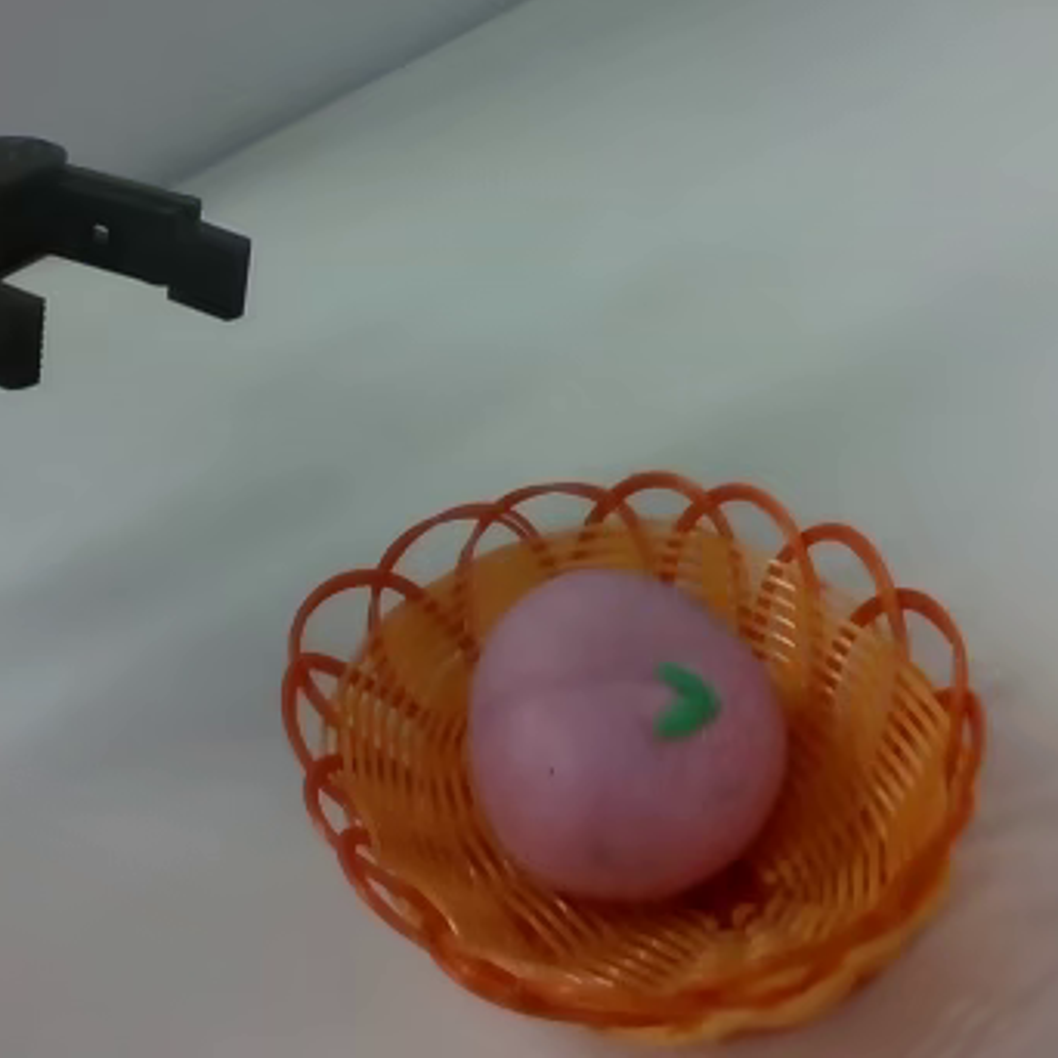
Input: Moving the basket at [858, 784] which way, right or left, would make it more off-centre in the picture? Format: JSON
Output: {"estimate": "right"}
Input: For the basket at [858, 784] to come late in a sideways sweep across the picture, which side should the sweep start on, right or left? Format: JSON
Output: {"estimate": "left"}
